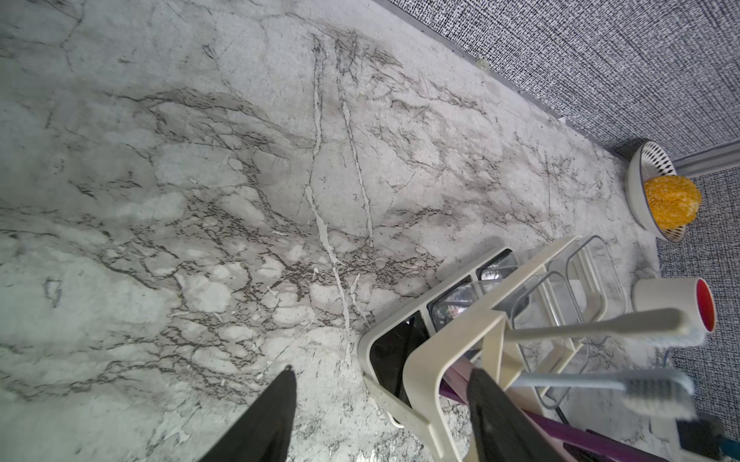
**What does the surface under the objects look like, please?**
White and grey marble-patterned surface

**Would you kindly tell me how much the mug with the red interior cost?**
I'm sorry, but the mug's price can't be told from this photo.

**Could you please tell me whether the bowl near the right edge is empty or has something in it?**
The bowl has a yellow-orange, textured item in it.

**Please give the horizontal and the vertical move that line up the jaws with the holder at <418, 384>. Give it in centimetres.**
right 2.3 / down 4.8

